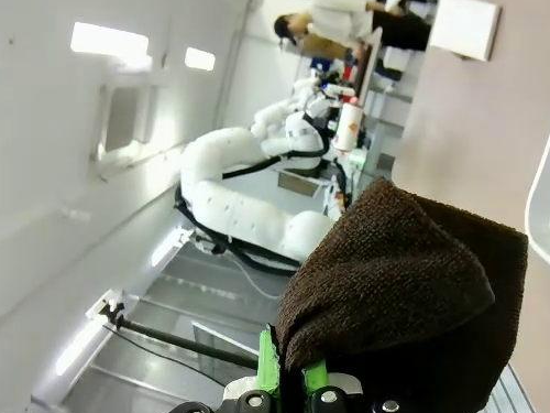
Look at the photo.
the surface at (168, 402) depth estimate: 3.07 meters
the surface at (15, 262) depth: 2.11 meters
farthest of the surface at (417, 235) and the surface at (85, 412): The surface at (85, 412)
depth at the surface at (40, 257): 2.37 meters
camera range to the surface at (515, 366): 0.34 meters
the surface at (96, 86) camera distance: 2.53 meters
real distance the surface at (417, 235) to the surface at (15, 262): 2.60 meters
